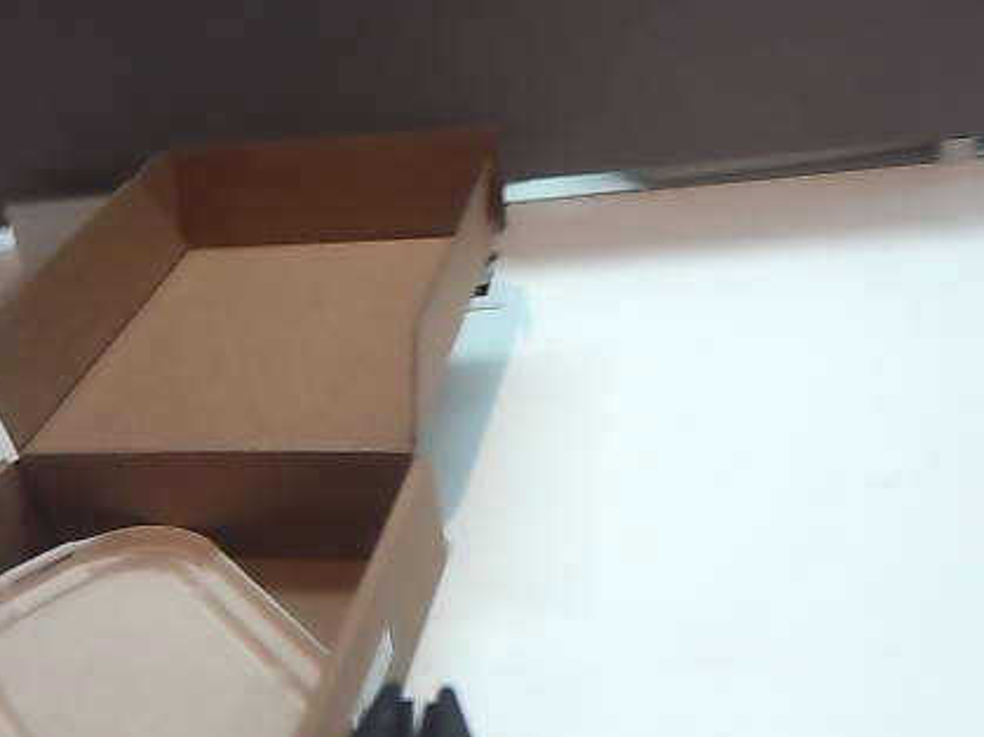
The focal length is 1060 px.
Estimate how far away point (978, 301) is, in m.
0.604
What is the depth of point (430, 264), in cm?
58.8
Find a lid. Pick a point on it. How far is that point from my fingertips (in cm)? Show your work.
Where the fingertips would meet: pixel (420, 731), depth ≈ 9.6 cm
Lid: pixel (264, 296), depth ≈ 58.4 cm
Ahead = object depth - fingertip depth = 58.4 - 9.6 = 48.8 cm
Right of the fingertips ≈ -13.1 cm
Down from the fingertips ≈ -4.8 cm
Total distance = √(ahead² + right² + down²) = √(48.8² + (-13.1)² + (-4.8)²) = 50.8 cm
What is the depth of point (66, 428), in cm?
51.0
